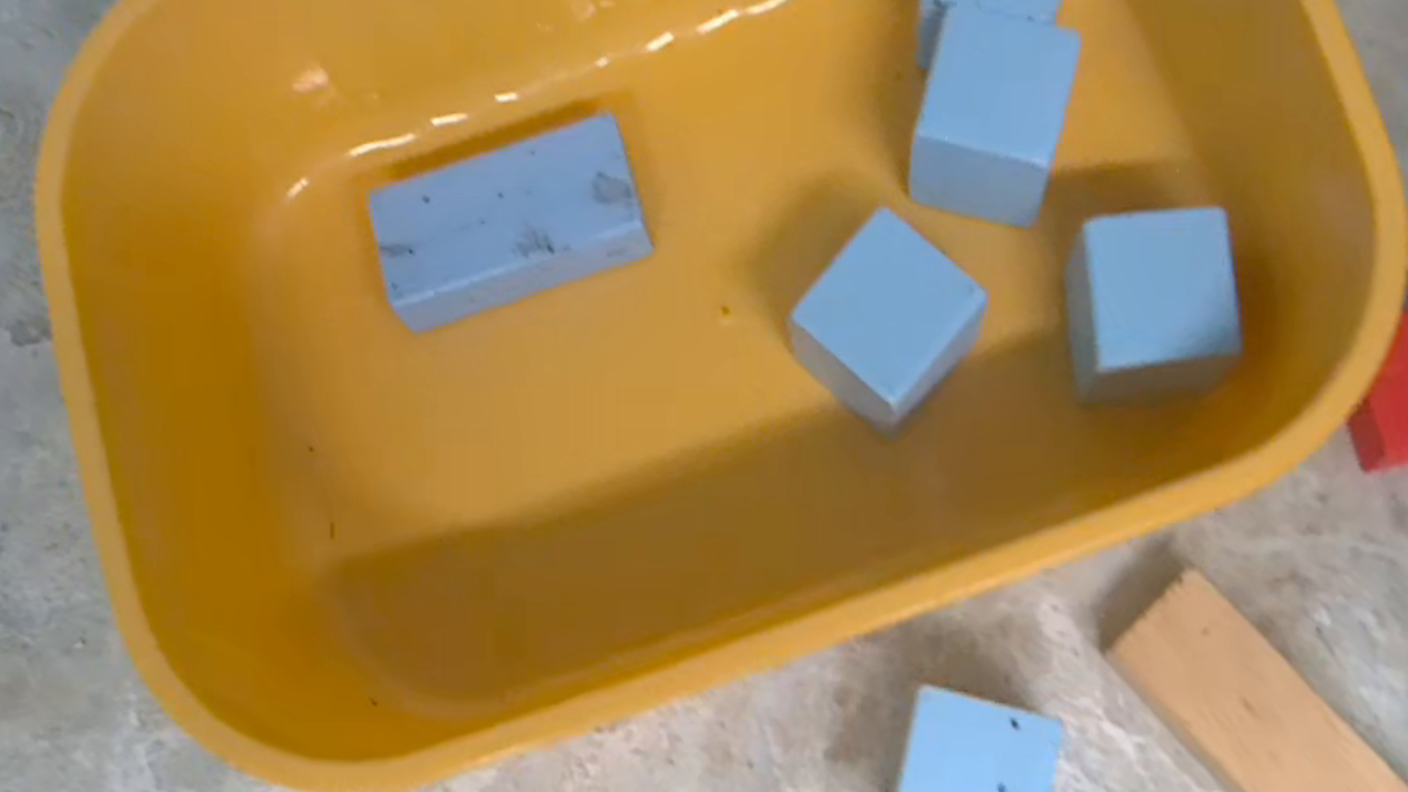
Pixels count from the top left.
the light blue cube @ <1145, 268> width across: 3.4 cm
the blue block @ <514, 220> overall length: 6.0 cm
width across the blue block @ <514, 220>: 3.3 cm
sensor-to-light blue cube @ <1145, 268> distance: 26.4 cm
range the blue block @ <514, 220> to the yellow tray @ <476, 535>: 6.8 cm
